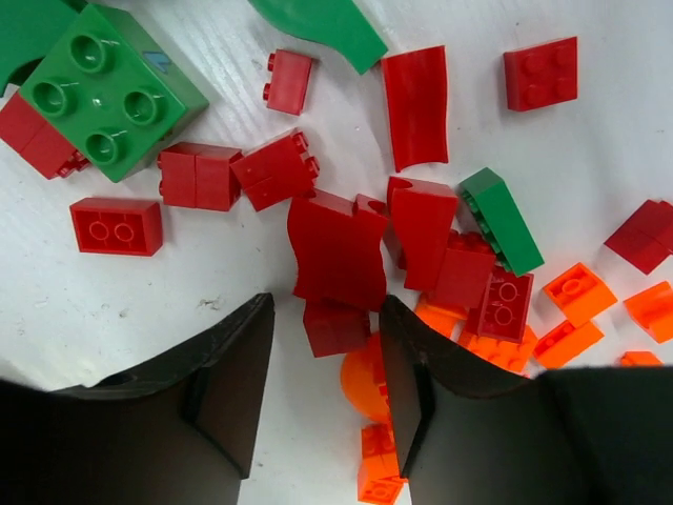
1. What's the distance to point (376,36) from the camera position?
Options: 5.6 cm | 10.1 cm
10.1 cm
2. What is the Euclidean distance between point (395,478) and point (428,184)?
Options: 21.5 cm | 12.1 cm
12.1 cm
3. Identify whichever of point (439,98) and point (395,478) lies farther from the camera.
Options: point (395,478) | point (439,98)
point (395,478)
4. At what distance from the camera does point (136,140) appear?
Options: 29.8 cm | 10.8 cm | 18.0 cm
10.8 cm
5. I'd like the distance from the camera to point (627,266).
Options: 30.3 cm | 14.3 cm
14.3 cm
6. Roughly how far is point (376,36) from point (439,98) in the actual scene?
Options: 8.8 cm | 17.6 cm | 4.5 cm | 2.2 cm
2.2 cm
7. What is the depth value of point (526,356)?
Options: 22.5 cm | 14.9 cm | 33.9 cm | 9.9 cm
14.9 cm
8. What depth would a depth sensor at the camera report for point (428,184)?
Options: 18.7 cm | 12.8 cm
12.8 cm
